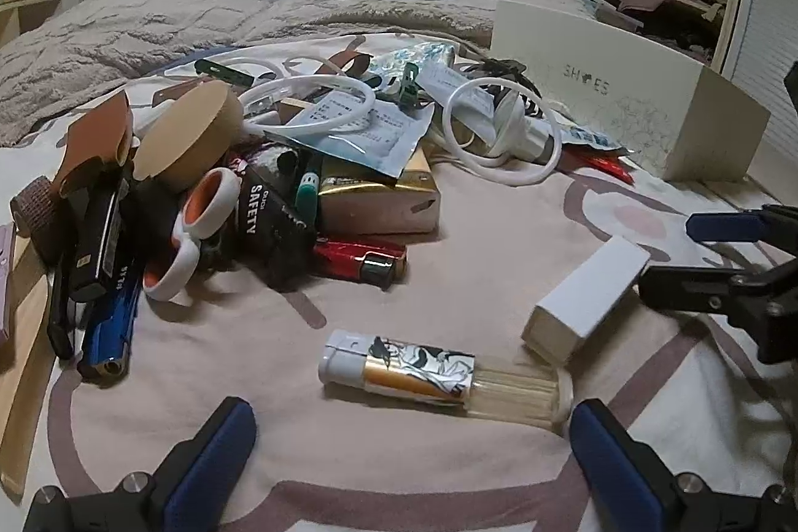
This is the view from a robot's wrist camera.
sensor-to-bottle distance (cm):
9.9
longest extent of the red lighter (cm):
3.5
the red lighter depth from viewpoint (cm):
13.6
